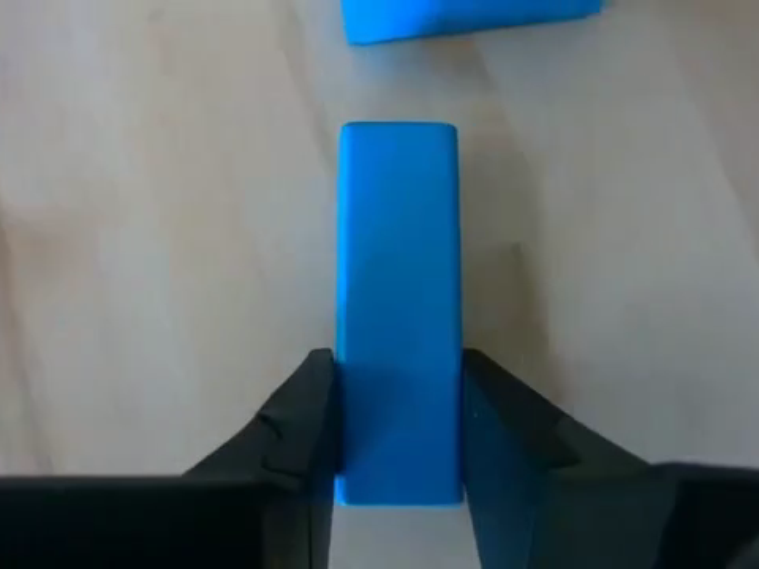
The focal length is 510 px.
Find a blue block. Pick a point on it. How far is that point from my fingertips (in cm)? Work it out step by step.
Where the fingertips would meet: pixel (397, 379), depth ≈ 11.0 cm
Blue block: pixel (400, 278), depth ≈ 9.4 cm
Ahead = object depth − fingertip depth = 9.4 − 11.0 = -1.6 cm
Right of the fingertips ≈ -0.1 cm
Down from the fingertips ≈ -2.1 cm
Straight-line distance = √(ahead² + right² + down²) = √((-1.6)² + (-0.1)² + (-2.1)²) = 2.6 cm
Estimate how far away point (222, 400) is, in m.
0.113
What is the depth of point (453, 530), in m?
0.107
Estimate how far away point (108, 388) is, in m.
0.114
